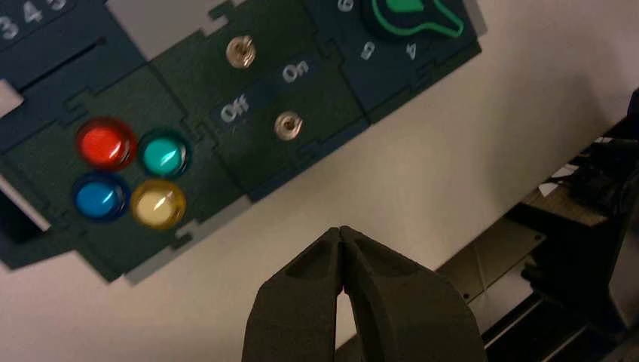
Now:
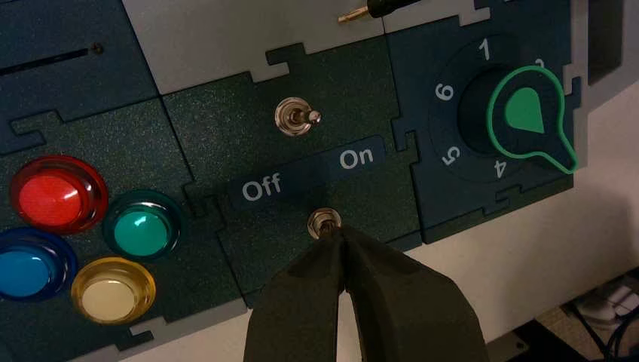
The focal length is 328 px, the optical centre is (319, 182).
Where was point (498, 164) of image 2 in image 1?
[409, 47]
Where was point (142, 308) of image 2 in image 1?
[178, 212]
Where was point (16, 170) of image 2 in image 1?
[75, 134]
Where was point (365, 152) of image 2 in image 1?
[301, 65]
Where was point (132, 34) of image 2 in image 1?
[118, 25]
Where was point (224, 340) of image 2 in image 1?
[259, 263]
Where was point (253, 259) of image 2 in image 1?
[244, 163]
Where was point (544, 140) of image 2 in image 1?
[428, 15]
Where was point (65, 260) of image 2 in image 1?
[122, 189]
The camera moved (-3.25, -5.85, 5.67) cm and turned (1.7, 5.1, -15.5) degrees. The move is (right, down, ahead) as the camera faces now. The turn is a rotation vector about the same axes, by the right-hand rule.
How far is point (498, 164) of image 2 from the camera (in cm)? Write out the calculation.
Match in image 1: (409, 47)
Lens distortion: small
Corrected for the turn = (409, 47) rotated by (-1.7, -5.1, 15.5) degrees = (408, 85)
Disparity in x = 408 − 498 = -90 px
Pixels from centre = 408 − 319 = 89 px
Depth = (focal length × move right − pixels from centre × move ahead) ÷ disparity = (328 × (-3.25) − 89 × 5.67) ÷ (-90) = (-1066 − 504.63) ÷ (-90) = -1570.63 ÷ (-90) = 17.5 cm
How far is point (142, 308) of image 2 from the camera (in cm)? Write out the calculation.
Match in image 1: (178, 212)
Lens distortion: small
Corrected for the turn = (178, 212) rotated by (-1.7, -5.1, 15.5) degrees = (138, 179)
Disparity in y = 179 − 308 = -129 px
Pixels from centre = 179 − 182 = -3 px
Depth = (focal length × move down − pixels from centre × move ahead) ÷ disparity = (328 × (-5.85) − (-3) × 5.67) ÷ (-129) = (-1918.8 − (-17.01)) ÷ (-129) = -1901.79 ÷ (-129) = 14.7 cm
